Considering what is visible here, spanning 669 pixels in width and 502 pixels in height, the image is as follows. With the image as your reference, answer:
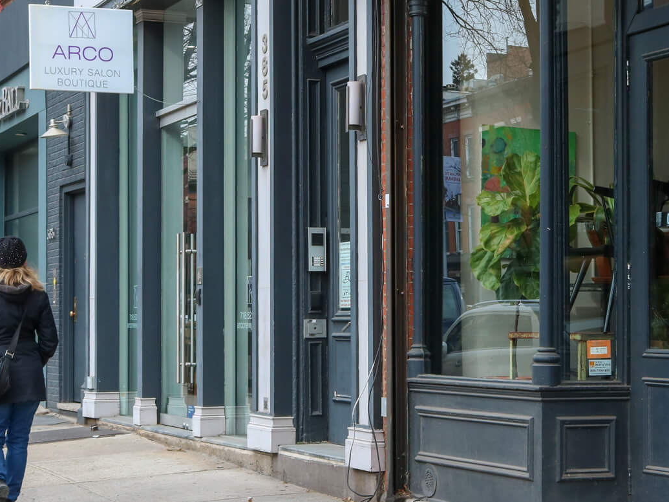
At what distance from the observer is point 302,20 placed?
996 cm

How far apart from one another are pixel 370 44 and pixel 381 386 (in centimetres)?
224

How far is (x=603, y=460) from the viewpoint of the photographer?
7.28 meters

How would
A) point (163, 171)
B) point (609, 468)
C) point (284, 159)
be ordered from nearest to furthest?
point (609, 468), point (284, 159), point (163, 171)

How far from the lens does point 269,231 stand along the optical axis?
9.92m

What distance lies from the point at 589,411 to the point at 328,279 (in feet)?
10.4

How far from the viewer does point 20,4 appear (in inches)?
629

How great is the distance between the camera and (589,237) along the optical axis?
24.7 ft

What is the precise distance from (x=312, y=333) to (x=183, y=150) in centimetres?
335

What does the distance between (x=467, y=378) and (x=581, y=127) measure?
5.46 ft

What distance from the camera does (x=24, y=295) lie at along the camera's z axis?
328 inches

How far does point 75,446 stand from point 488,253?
5.45 m

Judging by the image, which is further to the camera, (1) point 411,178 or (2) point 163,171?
(2) point 163,171

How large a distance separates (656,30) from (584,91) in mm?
582

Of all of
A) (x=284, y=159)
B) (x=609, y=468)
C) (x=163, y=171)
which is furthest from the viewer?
(x=163, y=171)

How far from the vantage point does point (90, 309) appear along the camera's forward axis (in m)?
13.7

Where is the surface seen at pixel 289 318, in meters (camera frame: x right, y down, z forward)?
(-0.34, 0.51, 9.99)

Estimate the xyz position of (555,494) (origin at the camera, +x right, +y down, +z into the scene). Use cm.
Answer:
(120, 132, 718)

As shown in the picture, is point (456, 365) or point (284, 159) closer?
point (456, 365)

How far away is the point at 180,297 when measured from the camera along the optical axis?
484 inches

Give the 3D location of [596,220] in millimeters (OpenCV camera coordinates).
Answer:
(1503, -173, 7536)

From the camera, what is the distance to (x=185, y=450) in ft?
37.3
